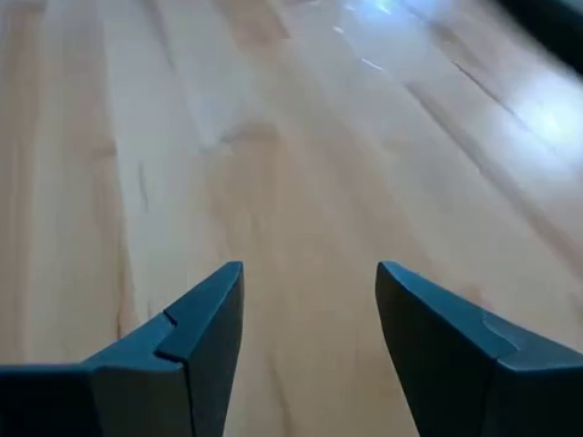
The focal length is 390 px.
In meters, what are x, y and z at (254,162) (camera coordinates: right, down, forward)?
(-0.021, -0.031, 0.219)

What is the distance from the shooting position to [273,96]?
25.5 cm

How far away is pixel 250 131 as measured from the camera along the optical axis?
0.768 ft

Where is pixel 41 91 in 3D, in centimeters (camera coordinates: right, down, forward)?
(-17.2, -8.7, 26.7)

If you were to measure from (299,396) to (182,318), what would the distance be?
8.9 cm

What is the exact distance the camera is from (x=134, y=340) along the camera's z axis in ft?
0.207

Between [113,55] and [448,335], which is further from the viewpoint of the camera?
[113,55]

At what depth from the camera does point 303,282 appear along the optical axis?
0.563 ft

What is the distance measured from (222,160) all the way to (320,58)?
0.117m

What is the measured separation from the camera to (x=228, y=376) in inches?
3.37

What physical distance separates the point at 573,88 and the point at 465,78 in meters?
0.067

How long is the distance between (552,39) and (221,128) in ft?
0.822

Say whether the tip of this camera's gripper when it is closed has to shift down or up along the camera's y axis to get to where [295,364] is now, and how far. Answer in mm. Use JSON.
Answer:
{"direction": "down", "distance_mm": 36}

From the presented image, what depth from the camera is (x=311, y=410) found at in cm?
14.0

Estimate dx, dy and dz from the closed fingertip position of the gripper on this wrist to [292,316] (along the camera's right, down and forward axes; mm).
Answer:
(-9, 21, 53)

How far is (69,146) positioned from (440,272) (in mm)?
215

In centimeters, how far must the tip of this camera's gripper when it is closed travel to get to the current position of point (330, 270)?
6.7

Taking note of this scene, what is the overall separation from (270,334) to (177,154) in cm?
12.0

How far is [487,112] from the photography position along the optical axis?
0.241 metres

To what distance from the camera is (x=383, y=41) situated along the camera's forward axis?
294 millimetres

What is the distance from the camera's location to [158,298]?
0.168 m

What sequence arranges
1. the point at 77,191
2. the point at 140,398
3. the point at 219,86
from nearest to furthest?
1. the point at 140,398
2. the point at 77,191
3. the point at 219,86

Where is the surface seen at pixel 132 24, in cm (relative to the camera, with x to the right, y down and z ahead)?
(-13.1, -16.0, 32.3)

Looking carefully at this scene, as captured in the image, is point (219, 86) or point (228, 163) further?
point (219, 86)

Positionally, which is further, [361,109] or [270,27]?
[270,27]

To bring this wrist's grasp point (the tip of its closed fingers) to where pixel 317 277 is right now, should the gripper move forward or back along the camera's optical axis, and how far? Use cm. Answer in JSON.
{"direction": "forward", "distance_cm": 6.4}

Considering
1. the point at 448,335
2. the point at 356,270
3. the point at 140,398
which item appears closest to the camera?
the point at 140,398
